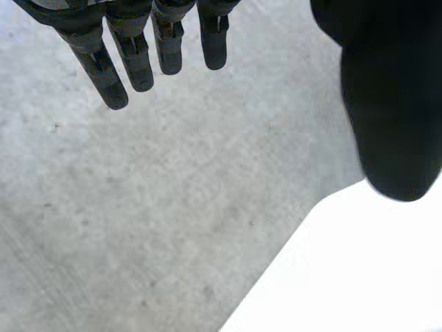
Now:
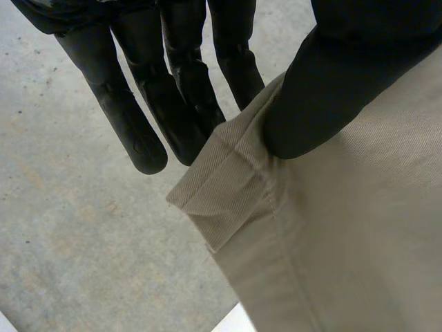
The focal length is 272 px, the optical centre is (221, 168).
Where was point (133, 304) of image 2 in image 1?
out of view
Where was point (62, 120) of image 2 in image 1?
out of view
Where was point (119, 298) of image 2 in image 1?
out of view
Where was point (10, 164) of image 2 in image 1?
out of view
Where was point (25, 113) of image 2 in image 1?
out of view
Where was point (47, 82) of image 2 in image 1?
out of view
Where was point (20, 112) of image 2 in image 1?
out of view
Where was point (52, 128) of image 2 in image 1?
out of view
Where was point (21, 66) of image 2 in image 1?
out of view
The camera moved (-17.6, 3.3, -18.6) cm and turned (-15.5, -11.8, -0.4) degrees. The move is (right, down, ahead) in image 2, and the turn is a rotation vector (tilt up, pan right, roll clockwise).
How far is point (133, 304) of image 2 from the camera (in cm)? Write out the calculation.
Same point in image 1: out of view, so can't triangulate
Depth by eye ~ 66.7 cm
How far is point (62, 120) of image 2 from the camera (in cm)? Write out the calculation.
Same point in image 1: out of view, so can't triangulate
Depth by eye ~ 69.6 cm
